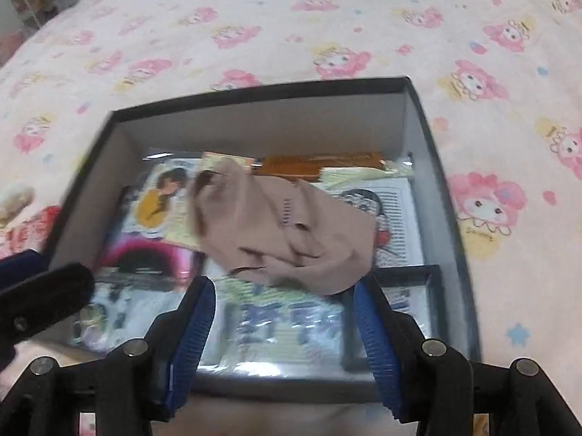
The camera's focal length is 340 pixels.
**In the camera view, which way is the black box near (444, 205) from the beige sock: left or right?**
right

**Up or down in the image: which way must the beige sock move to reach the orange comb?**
up

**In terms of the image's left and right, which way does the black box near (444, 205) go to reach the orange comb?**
left

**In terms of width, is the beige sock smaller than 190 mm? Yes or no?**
yes

